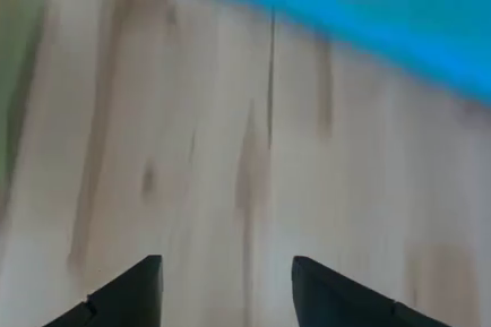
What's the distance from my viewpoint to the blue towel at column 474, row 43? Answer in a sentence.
It's about 26.8 cm away.
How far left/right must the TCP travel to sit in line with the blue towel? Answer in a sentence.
It's 19.6 cm right.
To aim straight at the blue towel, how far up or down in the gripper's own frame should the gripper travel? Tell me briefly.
Estimate: 7.8 cm up.
